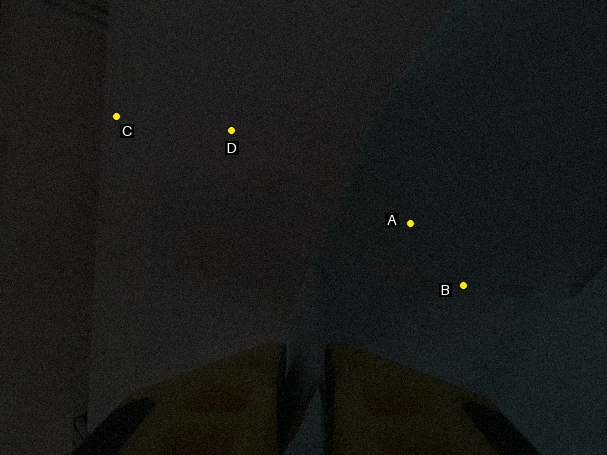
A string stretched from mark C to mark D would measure 13 inches.
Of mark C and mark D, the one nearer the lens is mark D.
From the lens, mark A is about 5 inches away.
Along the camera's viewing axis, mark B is 6 inches out.
